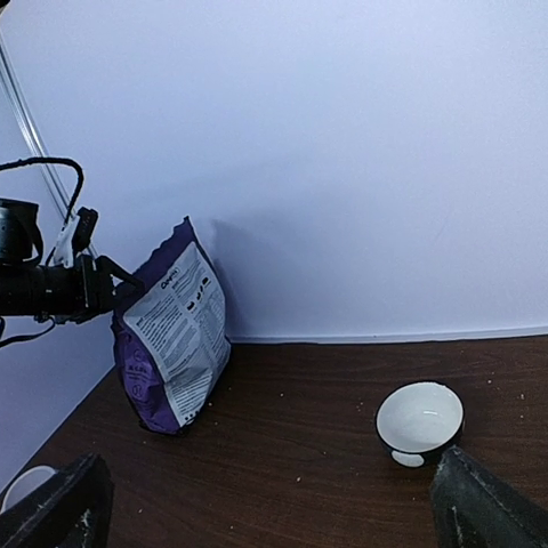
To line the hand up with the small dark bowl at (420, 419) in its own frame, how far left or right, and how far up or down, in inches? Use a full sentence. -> The sideways and vertical offset from the gripper's axis to the small dark bowl at (420, 419) is 8.1 in to the right and 11.0 in down.
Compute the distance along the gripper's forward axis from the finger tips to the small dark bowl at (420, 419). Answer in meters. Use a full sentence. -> The along-axis distance from the fingertips to the small dark bowl at (420, 419) works out to 0.284 m.
